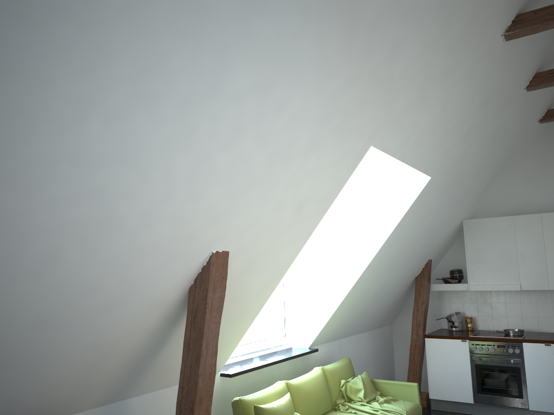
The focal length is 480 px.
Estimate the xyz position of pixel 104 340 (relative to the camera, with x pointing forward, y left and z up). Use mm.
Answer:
(2566, 924, -710)

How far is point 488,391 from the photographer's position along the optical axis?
5605mm

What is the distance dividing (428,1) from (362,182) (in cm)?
211

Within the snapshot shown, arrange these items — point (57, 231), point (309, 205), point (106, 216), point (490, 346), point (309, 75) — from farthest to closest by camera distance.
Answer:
point (490, 346) > point (309, 205) > point (309, 75) > point (106, 216) > point (57, 231)

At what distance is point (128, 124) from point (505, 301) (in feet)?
19.3

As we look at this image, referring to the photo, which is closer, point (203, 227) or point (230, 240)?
point (203, 227)

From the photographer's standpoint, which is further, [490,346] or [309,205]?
[490,346]

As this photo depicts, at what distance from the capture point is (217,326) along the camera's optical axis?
111 inches

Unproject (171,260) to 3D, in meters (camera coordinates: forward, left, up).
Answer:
(2.55, 0.56, -0.28)

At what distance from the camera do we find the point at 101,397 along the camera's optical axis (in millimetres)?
2882

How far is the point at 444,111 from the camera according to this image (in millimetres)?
3814

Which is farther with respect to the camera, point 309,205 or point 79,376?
point 309,205

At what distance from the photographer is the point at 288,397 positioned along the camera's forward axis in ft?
12.3

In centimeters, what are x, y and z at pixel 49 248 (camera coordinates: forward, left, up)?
(195, 93, -17)

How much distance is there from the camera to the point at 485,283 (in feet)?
19.7

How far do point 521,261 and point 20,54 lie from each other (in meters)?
5.84

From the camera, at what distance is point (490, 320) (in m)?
6.35

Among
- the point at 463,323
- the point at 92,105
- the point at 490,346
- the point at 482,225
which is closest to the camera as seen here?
the point at 92,105

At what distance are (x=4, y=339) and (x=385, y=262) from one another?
380 centimetres

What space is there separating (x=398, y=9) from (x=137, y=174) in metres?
1.66

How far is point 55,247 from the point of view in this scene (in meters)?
1.97

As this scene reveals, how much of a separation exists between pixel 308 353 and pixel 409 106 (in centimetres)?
269

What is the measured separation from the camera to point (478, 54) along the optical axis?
3610mm
